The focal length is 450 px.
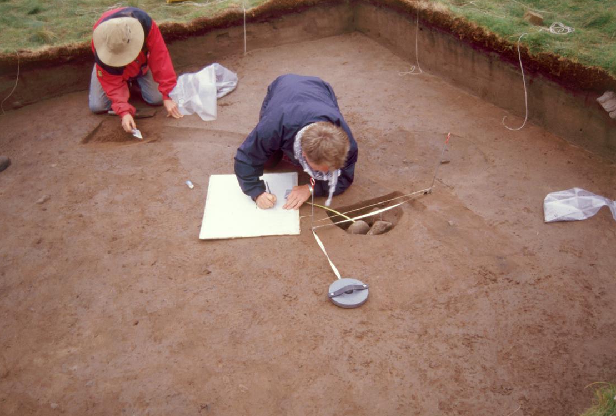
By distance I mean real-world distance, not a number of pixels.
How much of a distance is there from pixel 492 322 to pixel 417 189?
116 cm

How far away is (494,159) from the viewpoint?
3545mm

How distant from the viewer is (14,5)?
516cm

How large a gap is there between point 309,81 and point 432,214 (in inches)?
50.4

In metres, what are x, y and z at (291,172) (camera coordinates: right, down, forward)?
(-0.13, -0.28, 3.49)

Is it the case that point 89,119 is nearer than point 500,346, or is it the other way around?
point 500,346

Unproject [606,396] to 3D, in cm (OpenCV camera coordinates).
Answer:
(135, 85, 203)

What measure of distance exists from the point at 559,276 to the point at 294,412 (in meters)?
1.75

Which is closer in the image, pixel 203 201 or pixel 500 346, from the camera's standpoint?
pixel 500 346

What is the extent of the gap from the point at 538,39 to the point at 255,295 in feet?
10.3

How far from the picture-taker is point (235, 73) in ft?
16.0

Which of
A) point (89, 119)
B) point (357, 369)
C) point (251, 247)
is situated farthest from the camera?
point (89, 119)

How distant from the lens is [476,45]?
13.6 feet

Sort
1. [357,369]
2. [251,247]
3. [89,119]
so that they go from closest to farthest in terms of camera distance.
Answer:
[357,369] < [251,247] < [89,119]

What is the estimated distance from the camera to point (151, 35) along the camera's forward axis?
4010 millimetres

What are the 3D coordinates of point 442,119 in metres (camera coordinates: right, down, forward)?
(1.20, -0.79, 4.03)

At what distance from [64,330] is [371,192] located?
2.17 metres

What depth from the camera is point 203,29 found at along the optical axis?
5.00 meters

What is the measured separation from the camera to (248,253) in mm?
2889

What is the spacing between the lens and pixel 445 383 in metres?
2.21

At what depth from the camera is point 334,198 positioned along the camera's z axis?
3253 millimetres

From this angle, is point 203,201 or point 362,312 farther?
point 203,201

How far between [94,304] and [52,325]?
24 centimetres
